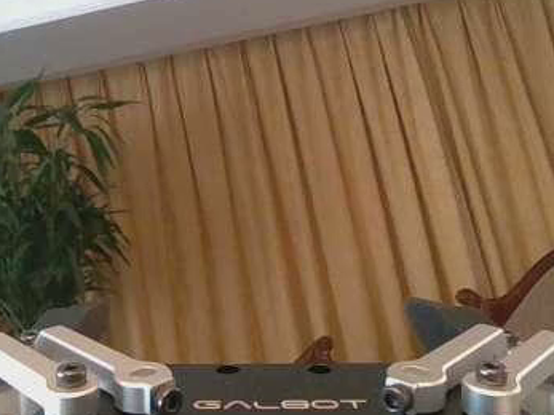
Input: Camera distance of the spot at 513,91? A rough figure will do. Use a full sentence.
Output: Seen from the camera, the spot at 513,91 lies at a depth of 3.1 m.
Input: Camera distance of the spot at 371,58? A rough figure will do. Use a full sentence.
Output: Seen from the camera, the spot at 371,58 lies at a depth of 3.1 m.
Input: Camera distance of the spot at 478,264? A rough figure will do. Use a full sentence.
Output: Seen from the camera, the spot at 478,264 lies at a depth of 3.0 m.
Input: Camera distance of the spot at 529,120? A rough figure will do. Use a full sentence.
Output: Seen from the camera, the spot at 529,120 lies at a depth of 3.1 m.
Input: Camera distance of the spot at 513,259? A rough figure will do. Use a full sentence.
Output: Seen from the camera, the spot at 513,259 lies at a depth of 3.0 m.
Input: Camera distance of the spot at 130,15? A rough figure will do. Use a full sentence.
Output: Seen from the camera, the spot at 130,15 lies at a depth of 2.5 m.
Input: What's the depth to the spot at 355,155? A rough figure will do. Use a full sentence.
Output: As far as I can tell, the spot at 355,155 is 3.1 m from the camera.
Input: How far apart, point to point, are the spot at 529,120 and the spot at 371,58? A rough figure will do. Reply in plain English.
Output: Straight-line distance, the spot at 529,120 to the spot at 371,58: 0.8 m.
